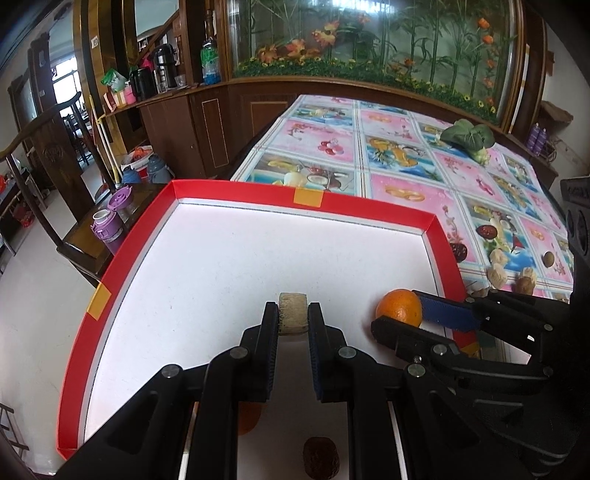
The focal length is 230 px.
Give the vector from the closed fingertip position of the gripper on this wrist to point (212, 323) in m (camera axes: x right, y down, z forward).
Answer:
(-0.050, 0.011, 0.000)

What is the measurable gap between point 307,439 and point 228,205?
19.0 centimetres

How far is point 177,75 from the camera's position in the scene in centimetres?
98.9

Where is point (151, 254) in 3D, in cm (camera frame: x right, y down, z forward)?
(-11.5, 0.4, 16.0)

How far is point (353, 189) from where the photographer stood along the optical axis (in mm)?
242

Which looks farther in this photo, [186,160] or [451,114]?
[186,160]

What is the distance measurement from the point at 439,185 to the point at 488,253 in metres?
0.120

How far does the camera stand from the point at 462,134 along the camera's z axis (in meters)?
0.328

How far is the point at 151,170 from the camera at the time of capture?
1172mm

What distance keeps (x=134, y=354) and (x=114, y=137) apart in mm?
1934

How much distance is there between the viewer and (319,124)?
364 mm

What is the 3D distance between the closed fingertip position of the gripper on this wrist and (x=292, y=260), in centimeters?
4.4

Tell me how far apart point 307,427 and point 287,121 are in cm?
41.7

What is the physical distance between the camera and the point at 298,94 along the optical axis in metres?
0.993

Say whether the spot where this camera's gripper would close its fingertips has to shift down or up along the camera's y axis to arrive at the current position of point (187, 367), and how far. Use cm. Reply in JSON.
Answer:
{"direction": "down", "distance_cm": 3.4}

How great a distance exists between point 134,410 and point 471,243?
0.289 meters

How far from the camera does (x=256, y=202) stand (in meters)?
0.196

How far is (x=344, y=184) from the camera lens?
247mm

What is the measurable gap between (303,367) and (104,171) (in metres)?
1.051

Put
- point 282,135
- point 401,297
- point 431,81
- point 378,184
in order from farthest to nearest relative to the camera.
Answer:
point 431,81
point 282,135
point 378,184
point 401,297

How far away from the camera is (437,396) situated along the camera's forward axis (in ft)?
0.159

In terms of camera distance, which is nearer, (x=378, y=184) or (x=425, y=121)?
(x=378, y=184)

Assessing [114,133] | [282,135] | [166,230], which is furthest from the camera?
[114,133]

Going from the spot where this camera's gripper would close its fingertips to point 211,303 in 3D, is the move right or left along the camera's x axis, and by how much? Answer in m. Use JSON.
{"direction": "left", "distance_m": 0.053}

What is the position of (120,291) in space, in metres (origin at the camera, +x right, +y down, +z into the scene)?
(-0.126, 0.030, 0.129)

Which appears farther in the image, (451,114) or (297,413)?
(451,114)

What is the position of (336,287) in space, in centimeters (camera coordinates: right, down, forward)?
(3.0, 2.5, 15.3)
